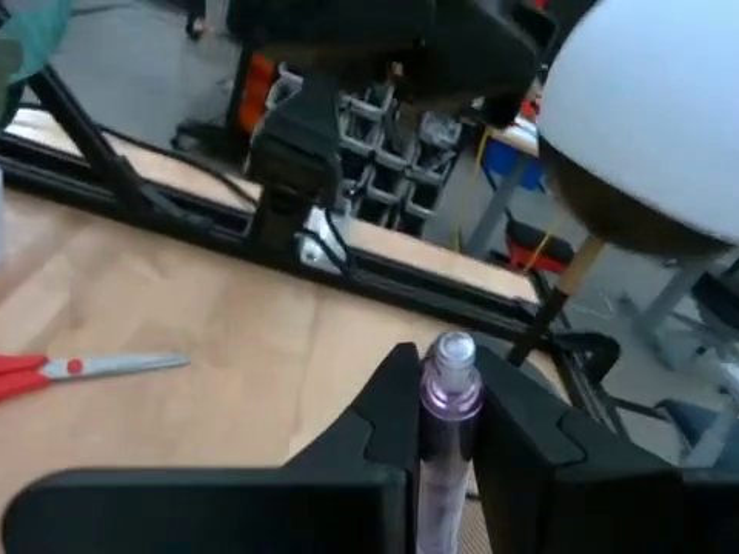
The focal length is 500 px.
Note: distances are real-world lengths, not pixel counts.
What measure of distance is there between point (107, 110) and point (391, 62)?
2727 millimetres

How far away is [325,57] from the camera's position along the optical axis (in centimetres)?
17.2

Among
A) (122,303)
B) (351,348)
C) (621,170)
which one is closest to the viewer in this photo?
(621,170)

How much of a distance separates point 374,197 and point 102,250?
181.0 cm

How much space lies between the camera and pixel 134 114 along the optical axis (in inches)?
100.84

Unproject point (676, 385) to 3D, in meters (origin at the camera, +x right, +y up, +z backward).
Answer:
(1.551, -0.548, -2.431)

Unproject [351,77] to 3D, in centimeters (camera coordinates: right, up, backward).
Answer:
(-0.8, 9.2, -23.0)

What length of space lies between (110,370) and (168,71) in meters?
3.44

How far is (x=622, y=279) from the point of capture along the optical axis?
3.40 meters

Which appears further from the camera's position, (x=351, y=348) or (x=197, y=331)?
(x=351, y=348)

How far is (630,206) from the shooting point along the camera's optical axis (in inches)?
12.25

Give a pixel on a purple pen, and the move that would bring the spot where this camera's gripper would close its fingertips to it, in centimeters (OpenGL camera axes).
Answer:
[445, 416], offset (-0.2, -0.5, 2.3)

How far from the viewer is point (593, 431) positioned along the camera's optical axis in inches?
2.56

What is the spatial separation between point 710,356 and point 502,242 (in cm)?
144.1

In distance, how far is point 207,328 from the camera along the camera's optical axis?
440mm

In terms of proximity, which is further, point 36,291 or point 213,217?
point 213,217

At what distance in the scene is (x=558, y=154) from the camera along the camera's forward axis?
338 millimetres

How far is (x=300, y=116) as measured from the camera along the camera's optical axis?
1.584 ft
